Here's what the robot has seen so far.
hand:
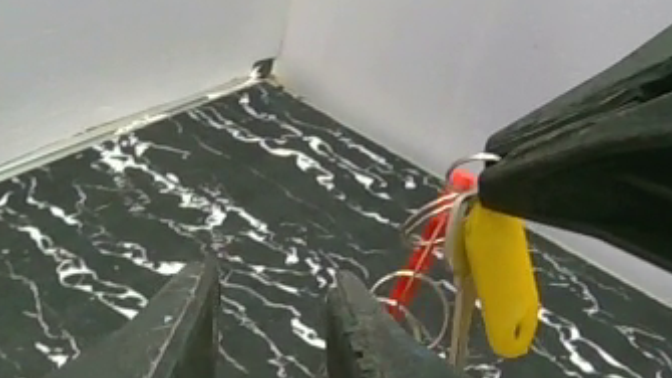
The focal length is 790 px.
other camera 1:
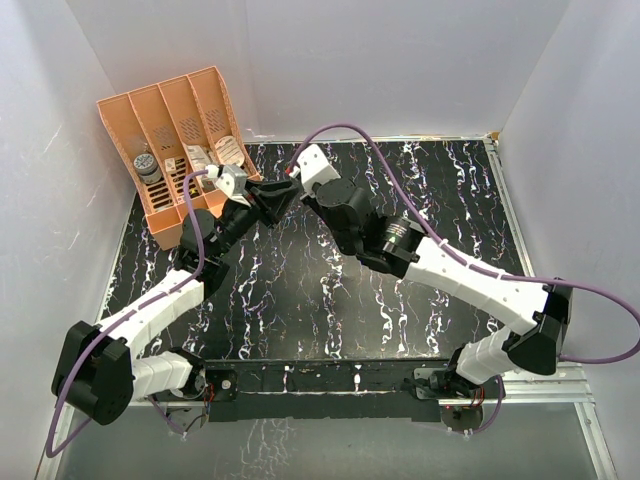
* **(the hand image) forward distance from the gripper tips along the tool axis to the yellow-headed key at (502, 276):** 3.0 cm
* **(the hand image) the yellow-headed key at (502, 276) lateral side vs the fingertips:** Right
